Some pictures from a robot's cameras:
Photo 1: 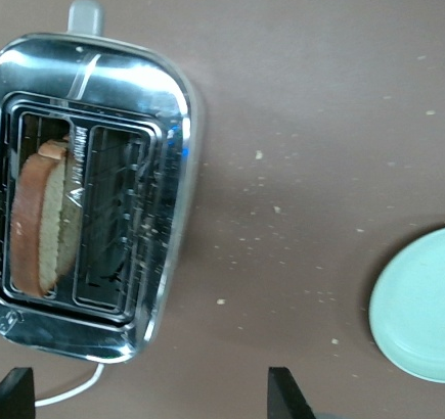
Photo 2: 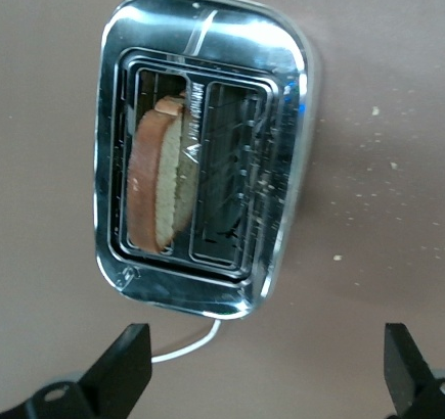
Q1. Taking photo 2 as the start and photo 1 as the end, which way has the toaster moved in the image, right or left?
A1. Left.

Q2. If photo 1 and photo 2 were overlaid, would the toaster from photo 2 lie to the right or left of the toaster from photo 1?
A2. Right.

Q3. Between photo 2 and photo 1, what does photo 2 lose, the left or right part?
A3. Right.

